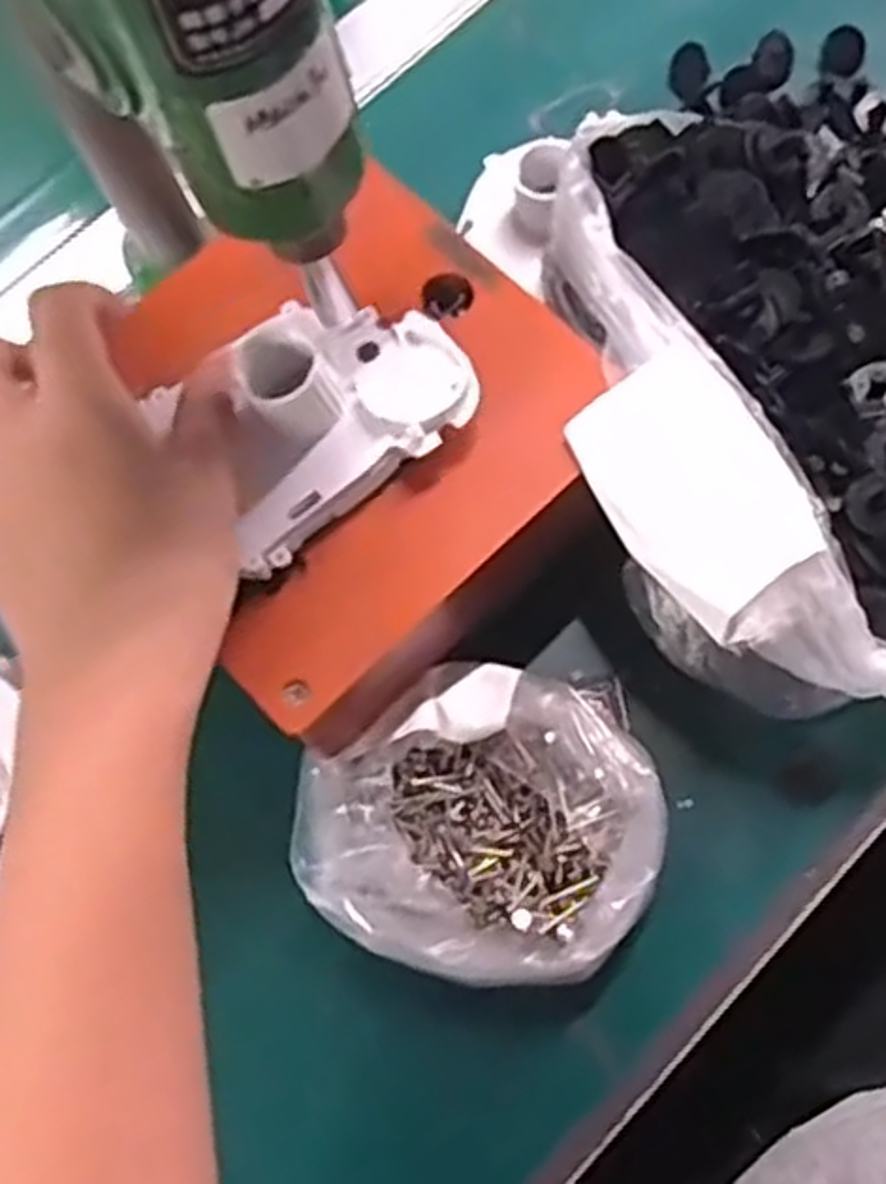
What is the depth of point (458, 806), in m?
0.359
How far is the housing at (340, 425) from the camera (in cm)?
34.0
